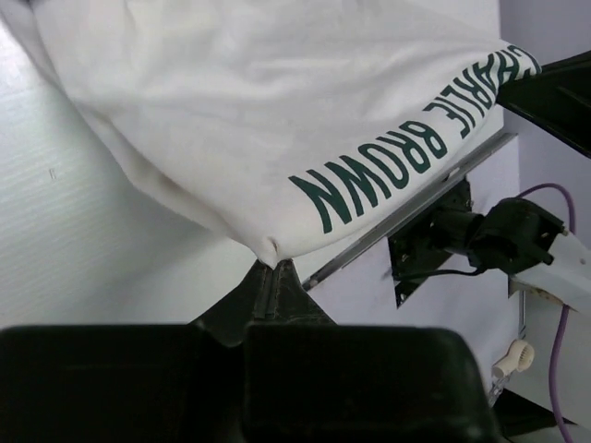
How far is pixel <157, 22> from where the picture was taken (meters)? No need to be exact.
It's roughly 0.25 meters from the lens.
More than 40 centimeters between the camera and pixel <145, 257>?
no
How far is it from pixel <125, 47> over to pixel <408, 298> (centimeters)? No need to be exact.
About 47 centimeters, straight-line.
